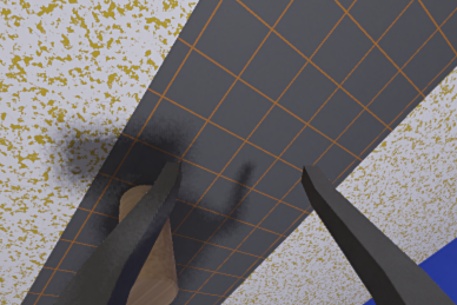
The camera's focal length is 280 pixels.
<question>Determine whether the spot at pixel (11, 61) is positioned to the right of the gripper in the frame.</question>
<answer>no</answer>
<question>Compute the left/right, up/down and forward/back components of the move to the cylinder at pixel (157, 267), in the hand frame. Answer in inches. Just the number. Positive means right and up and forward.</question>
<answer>[-1.9, -2.3, -0.3]</answer>
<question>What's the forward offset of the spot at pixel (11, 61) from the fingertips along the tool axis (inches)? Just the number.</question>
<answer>1.5</answer>
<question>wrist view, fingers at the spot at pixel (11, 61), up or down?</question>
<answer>up</answer>
